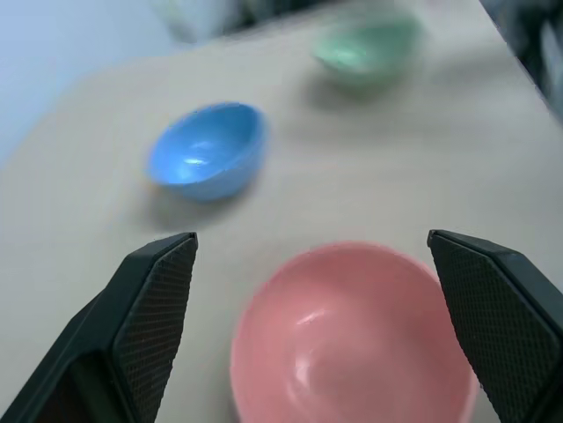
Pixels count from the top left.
What's the camera's distance to the pink bowl located at 352,345?
23.8 cm
How far does the point at 339,295 lie from the point of view of this shot?
25.3 cm
Estimate depth: the point at 124,270.
7.2 cm
how far away is the point at 451,241 from the camera in this shot
9.0 cm
What is the distance between the camera and the point at 550,305?
6.2 cm
The point at 519,335 from the pink bowl located at 352,345, distance?
18.5 cm
